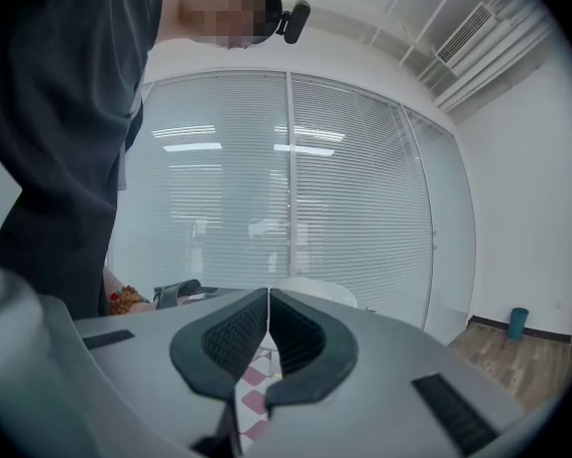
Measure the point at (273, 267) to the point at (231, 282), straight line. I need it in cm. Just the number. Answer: 22
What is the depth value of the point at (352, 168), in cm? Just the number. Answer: 84
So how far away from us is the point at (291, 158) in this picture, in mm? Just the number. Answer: 770
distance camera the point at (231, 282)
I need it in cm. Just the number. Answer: 69
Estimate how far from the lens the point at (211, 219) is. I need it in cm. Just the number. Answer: 69
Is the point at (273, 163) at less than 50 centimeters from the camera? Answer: Nope.
